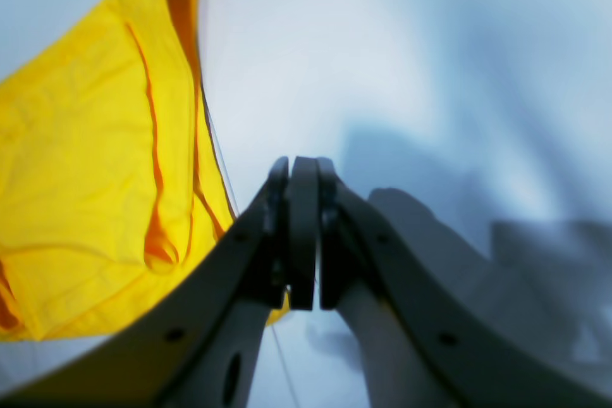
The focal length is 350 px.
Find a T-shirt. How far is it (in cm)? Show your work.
Position in the image: (62, 194)
Edge pixels: (37, 56), (82, 336)
Apparent size = sqrt((82 - 37)^2 + (336 - 56)^2) = 284 px
Real size: about 20.8 cm
Distance from the camera = focal length * real size / apparent size = 350 * 20.8 / 284 = 25.6 cm
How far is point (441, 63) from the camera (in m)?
0.149
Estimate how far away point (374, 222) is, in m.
0.089
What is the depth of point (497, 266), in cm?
15.4
